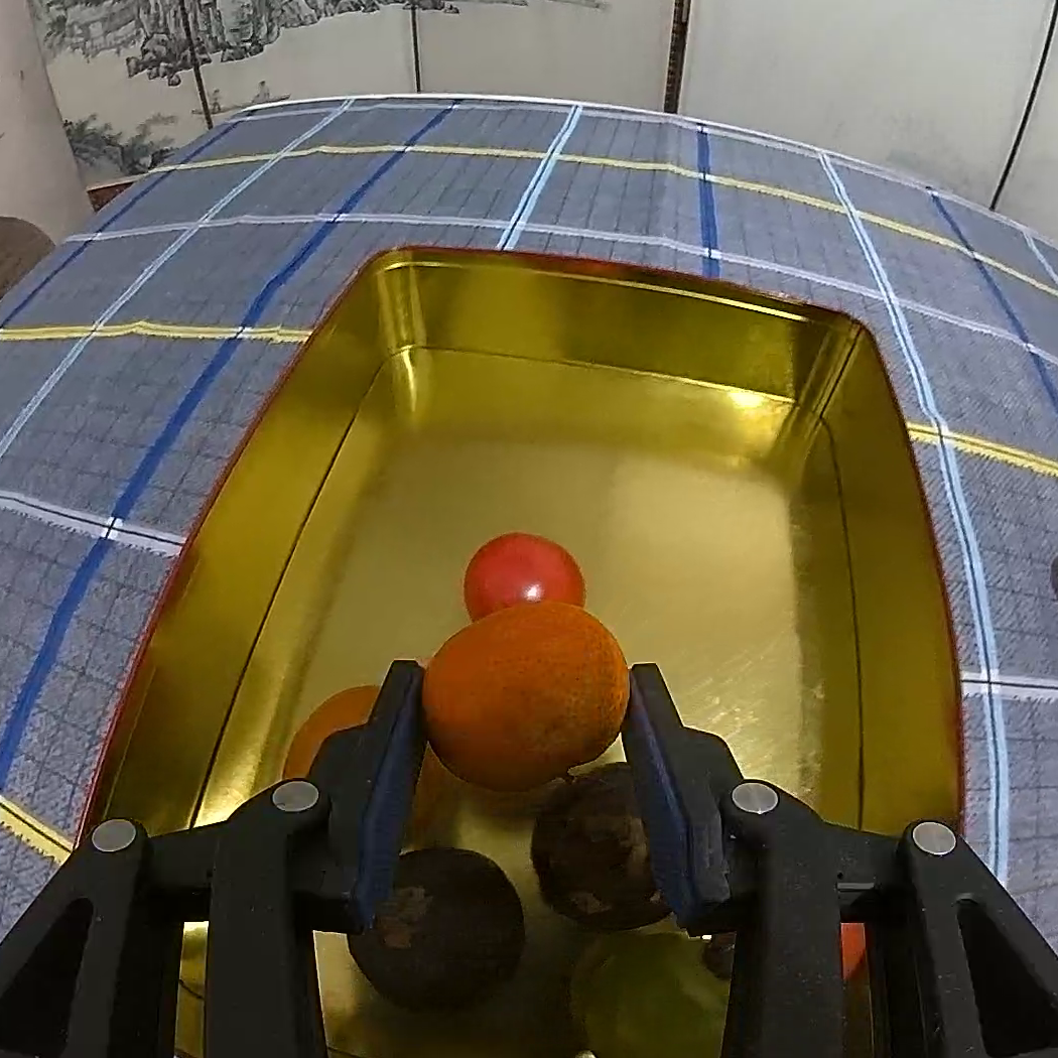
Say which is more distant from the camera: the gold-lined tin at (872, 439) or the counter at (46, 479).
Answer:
the counter
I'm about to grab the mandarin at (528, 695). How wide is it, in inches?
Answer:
1.4in
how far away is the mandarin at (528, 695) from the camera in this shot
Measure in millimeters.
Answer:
97mm
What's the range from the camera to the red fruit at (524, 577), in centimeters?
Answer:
15.0cm
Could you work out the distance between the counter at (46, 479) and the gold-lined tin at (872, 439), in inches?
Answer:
12.4in
